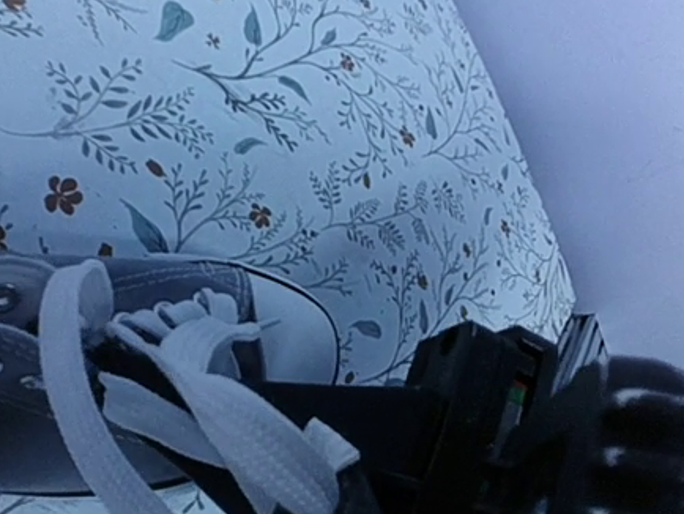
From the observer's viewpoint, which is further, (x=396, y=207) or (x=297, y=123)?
(x=396, y=207)

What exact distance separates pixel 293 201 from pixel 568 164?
18.34 inches

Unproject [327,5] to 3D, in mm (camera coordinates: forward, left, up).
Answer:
(373, 11, 188)

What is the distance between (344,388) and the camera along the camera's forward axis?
0.111m

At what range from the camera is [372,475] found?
0.104 metres

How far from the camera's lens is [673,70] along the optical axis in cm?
51.8

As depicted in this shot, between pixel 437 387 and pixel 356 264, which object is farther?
pixel 356 264

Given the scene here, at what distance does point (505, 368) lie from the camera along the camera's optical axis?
0.118m

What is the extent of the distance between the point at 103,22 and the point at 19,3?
43mm

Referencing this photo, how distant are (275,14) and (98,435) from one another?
303 millimetres

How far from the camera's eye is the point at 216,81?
10.60 inches

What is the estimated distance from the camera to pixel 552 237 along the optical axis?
61.7 cm

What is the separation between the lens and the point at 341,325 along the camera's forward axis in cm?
29.5

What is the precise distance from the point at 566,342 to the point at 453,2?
450mm

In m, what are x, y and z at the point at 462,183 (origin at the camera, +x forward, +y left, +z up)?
(0.459, -0.106, 0.063)

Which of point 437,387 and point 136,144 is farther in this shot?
point 136,144

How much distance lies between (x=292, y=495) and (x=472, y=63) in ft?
1.880

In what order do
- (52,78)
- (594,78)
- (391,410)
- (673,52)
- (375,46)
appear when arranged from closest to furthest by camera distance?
(391,410), (52,78), (375,46), (673,52), (594,78)

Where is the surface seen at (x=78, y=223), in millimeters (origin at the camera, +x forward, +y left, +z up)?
(194, 104, 12)

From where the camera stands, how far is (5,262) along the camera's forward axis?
14.3 cm

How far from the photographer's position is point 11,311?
13.8 cm

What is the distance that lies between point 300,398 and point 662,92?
614 mm

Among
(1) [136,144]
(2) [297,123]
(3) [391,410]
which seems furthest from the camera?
(2) [297,123]
